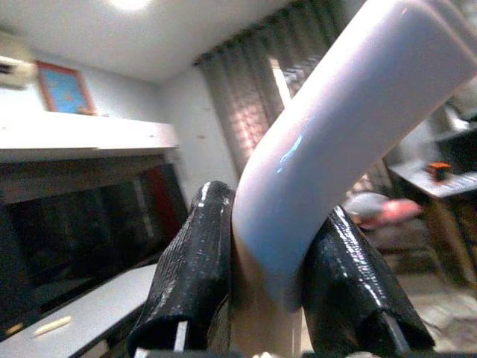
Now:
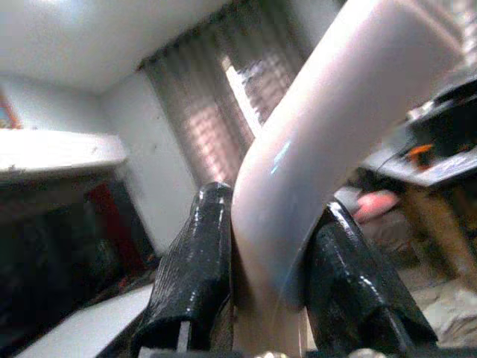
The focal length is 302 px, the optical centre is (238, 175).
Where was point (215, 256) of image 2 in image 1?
on the gripper
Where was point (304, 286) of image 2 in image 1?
on the gripper
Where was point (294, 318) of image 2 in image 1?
on the gripper
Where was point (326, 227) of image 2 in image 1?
on the gripper
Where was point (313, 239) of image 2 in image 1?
on the gripper
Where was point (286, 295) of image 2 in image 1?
on the gripper
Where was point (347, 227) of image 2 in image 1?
on the gripper
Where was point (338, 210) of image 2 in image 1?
on the gripper
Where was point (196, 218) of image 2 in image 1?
on the gripper
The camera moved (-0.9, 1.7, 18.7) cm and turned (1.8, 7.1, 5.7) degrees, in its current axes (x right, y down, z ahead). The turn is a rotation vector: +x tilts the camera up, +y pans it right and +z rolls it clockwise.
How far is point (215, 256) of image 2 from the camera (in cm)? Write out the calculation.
Same point in image 1: it moves with the camera, so can't triangulate
Depth by eye ≈ 5.8 cm
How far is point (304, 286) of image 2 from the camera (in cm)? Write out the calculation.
Same point in image 1: it moves with the camera, so can't triangulate
Depth by eye ≈ 7.0 cm
